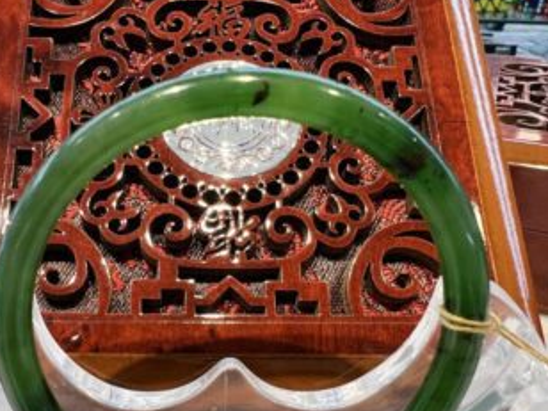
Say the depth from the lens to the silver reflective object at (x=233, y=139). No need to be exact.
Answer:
around 26 centimetres
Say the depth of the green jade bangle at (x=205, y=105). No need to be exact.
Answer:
around 18 centimetres
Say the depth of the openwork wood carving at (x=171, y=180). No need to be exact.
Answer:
around 26 centimetres
